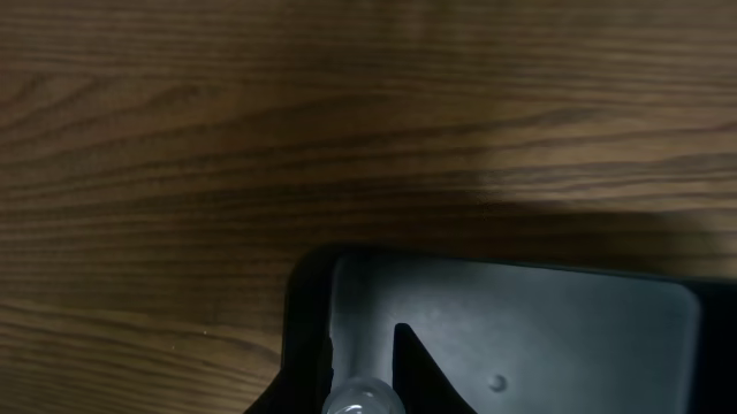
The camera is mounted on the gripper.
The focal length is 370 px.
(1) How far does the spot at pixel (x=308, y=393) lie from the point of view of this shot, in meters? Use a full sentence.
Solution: The z-distance from the camera to the spot at pixel (x=308, y=393) is 0.069 m.
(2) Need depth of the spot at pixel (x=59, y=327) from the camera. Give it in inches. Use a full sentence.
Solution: The distance between the lens and the spot at pixel (x=59, y=327) is 7.9 in.
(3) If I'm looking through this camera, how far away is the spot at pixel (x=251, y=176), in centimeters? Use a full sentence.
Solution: From the lens, the spot at pixel (x=251, y=176) is about 18.6 cm away.
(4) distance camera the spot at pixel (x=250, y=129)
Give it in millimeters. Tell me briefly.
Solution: The spot at pixel (x=250, y=129) sits 186 mm from the camera.
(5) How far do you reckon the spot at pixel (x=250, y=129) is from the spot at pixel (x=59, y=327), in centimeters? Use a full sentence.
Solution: The segment joining the spot at pixel (x=250, y=129) and the spot at pixel (x=59, y=327) has a length of 15.2 cm.
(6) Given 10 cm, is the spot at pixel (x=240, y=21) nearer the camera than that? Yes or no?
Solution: no
